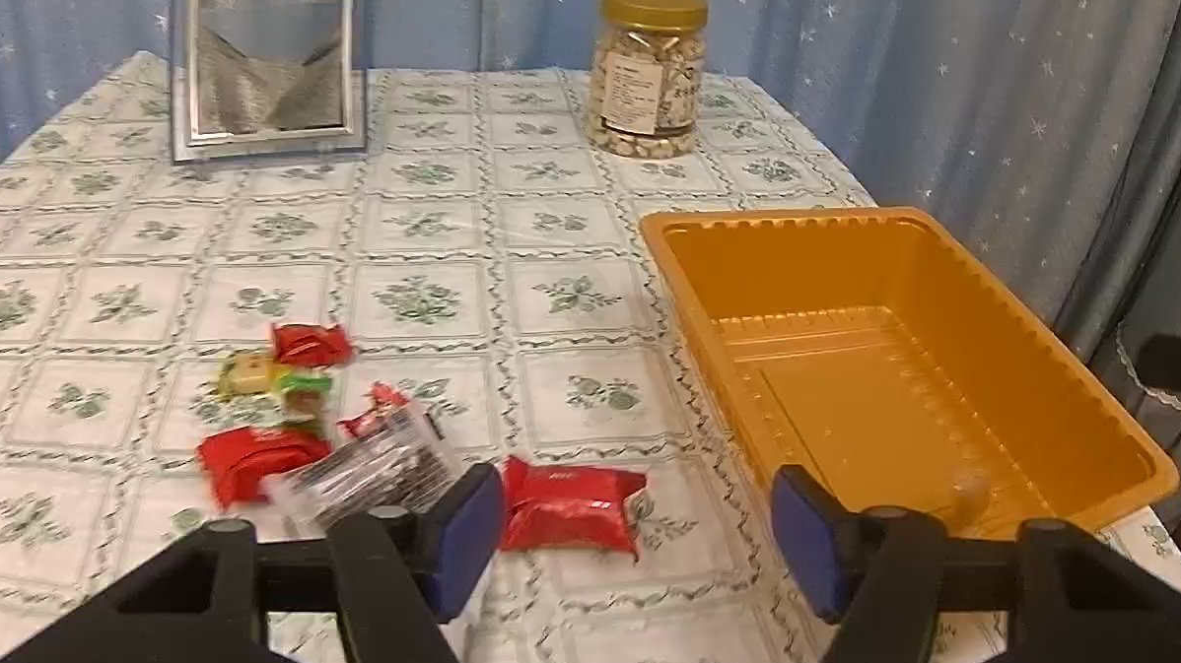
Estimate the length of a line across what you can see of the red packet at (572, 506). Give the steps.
Physical size ≈ 3.5 cm
Opposite edges: (570, 547), (575, 466)
Apparent size = sqrt((575 - 570)^2 + (547 - 466)^2) = 81 px
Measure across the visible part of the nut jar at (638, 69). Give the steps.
Physical size ≈ 9.5 cm
Opposite edges: (592, 65), (701, 76)
Apparent size = sqrt((701 - 592)^2 + (76 - 65)^2) = 110 px
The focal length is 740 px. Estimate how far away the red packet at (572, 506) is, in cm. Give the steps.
Distance = focal length * physical size / apparent size = 740 * 3.5 / 81 = 32.0 cm
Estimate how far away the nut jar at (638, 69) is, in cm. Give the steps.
Distance = focal length * physical size / apparent size = 740 * 9.5 / 110 = 63.9 cm
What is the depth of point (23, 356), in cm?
33.5
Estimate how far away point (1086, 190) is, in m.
1.152
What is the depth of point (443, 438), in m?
0.346
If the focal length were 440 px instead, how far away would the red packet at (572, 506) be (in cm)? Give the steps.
Distance = focal length * physical size / apparent size = 440 * 3.5 / 81 = 19.0 cm
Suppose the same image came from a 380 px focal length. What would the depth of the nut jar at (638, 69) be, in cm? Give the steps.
Distance = focal length * physical size / apparent size = 380 * 9.5 / 110 = 32.8 cm
